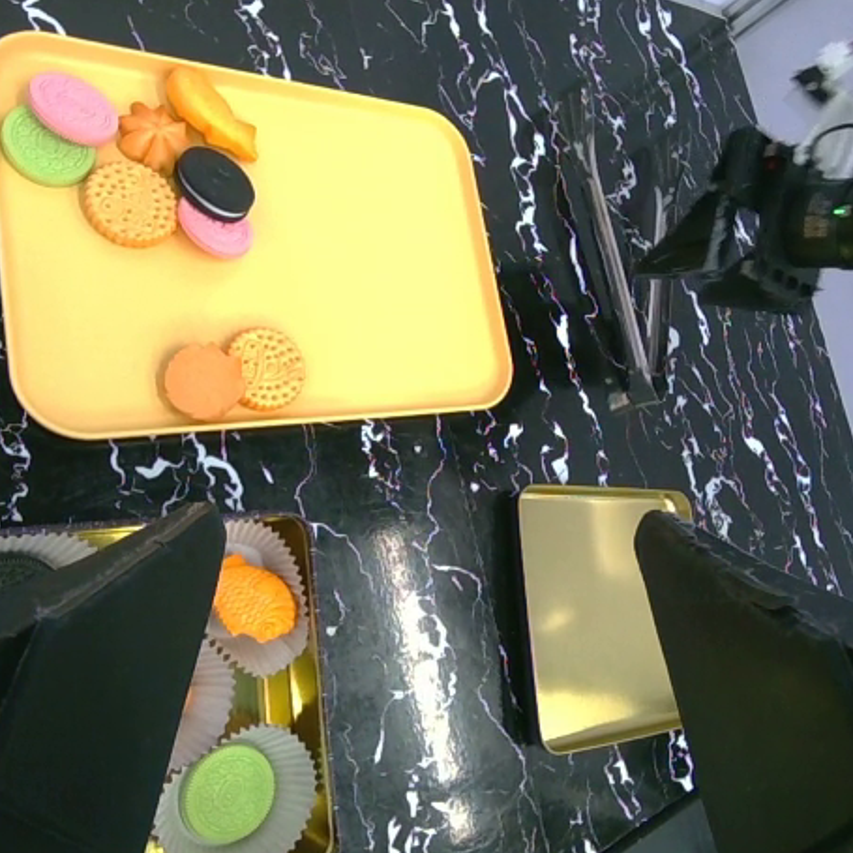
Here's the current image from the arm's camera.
Prompt: What is the fingertip distance to the orange tray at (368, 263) (mm)? Roughly is fine.
Response: About 357 mm

Prompt: How far left or right of the fingertips is the gold tin at (284, 700) (mm)? Roughly is fine.
Response: 76 mm to the left

Prompt: How far the fingers are from the green cookie at (38, 152) (mm)? Roughly is fine.
Response: About 343 mm

Prompt: The tan cookie at (130, 199) is on the left or the right of the end effector?
Response: Left

Prompt: How far into the scene is the tan cookie at (130, 199), counting from the camera (mm)? Roughly is fine.
Response: About 389 mm

Prompt: How far does the gold tin at (284, 700) lie from the point of view of this shot (mm)? Roughly is fine.
Response: About 364 mm

